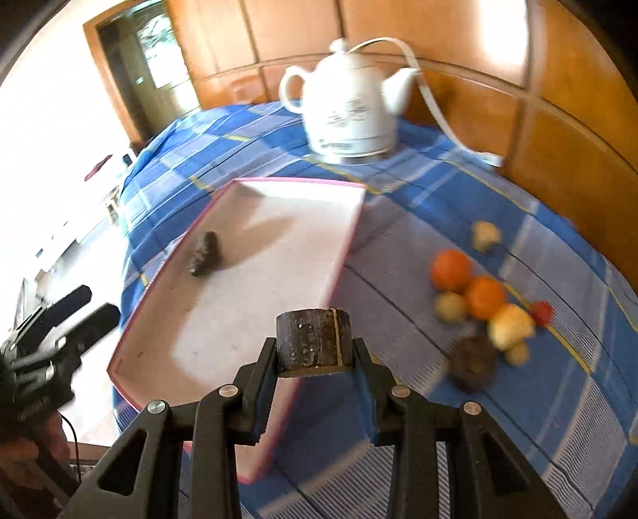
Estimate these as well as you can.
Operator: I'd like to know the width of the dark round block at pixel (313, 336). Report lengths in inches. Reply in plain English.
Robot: Around 1.4 inches across.
